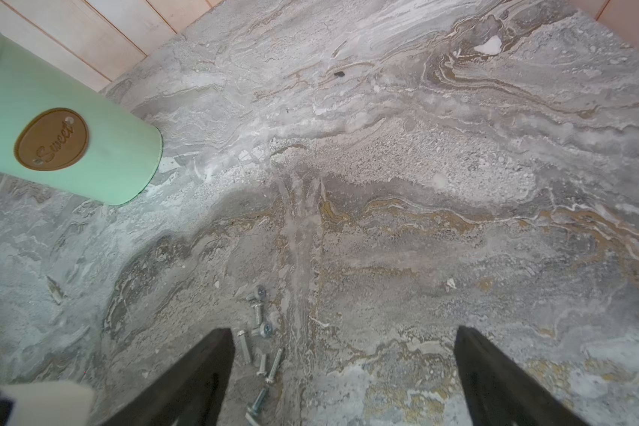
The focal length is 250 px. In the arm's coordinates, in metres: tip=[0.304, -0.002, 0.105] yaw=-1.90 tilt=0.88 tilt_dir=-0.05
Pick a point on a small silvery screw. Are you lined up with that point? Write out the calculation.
Small silvery screw: pixel (279, 354)
Spot straight below the gripper: (389, 324)
Gap right in the image ≈ -0.085 m
Gap up in the image ≈ -0.023 m
Image right, in the arm's axes = (cos(yaw), sin(yaw)) = (cos(-1.90), sin(-1.90)) = (-0.323, -0.946)
Image up, in the arm's axes = (-sin(yaw), cos(yaw)) = (0.946, -0.323)
Move = gap right · image right + gap up · image up = -0.085 · (-0.323, -0.946) + (-0.023) · (0.946, -0.323) = (0.006, 0.088) m
Target = tip + move = (0.304, -0.002) + (0.006, 0.088) = (0.310, 0.086) m
Distance to move = √(0.006² + 0.088²) = 0.088 m
Lined up (within 0.02 m)? 0.088 ≥ 0.02, so no
